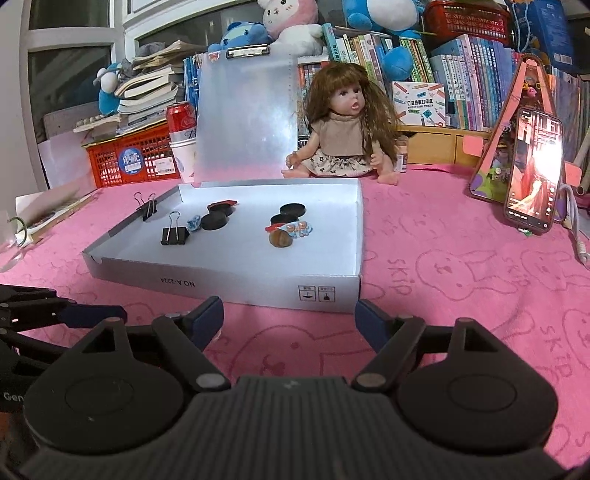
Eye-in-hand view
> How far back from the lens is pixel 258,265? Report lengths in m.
approximately 0.266m
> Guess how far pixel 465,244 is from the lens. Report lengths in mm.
approximately 265mm
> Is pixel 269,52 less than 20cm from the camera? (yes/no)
no
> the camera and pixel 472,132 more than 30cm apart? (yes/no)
yes
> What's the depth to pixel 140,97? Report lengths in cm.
approximately 55.9cm
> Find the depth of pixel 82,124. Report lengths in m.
approximately 0.590m
